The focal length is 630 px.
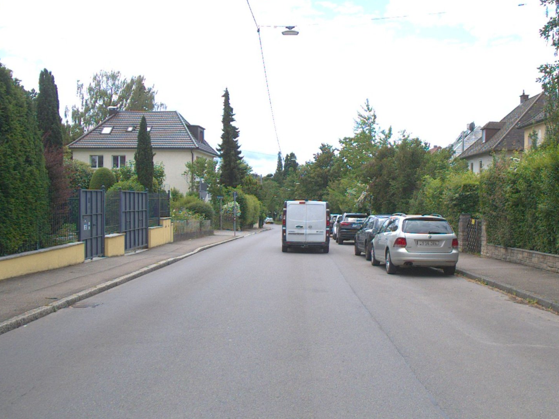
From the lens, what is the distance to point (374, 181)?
39.3 metres

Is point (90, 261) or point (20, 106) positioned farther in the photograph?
point (90, 261)

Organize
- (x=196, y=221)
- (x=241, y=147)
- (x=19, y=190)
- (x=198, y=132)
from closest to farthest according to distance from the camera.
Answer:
(x=19, y=190) < (x=196, y=221) < (x=198, y=132) < (x=241, y=147)

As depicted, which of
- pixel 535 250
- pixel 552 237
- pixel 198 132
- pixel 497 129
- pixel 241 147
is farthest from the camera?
pixel 241 147

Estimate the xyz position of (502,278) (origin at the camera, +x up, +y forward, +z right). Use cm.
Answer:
(-142, 1341, 485)

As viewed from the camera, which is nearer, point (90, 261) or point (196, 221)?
point (90, 261)

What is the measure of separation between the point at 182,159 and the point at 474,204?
41.5m

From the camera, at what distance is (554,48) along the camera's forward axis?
1087 cm

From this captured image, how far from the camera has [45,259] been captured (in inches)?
574

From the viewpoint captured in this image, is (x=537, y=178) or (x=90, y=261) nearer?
(x=537, y=178)

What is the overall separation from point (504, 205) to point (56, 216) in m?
12.1

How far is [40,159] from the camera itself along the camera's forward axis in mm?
14513

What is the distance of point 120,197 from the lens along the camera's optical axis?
21.1m

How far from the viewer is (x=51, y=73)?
16.5 meters

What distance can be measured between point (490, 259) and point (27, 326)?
13984 mm

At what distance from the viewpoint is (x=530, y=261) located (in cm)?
1619

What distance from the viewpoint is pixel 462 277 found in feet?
49.0

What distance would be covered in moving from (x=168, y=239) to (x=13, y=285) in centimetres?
1598

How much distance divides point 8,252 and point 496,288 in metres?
10.0

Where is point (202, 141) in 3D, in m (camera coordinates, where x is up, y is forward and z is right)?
(6.80, 65.80, -7.97)

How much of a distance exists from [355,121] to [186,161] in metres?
17.3

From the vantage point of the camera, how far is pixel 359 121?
55.5 m

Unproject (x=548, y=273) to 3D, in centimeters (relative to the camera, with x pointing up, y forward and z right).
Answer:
(-139, 1395, 611)
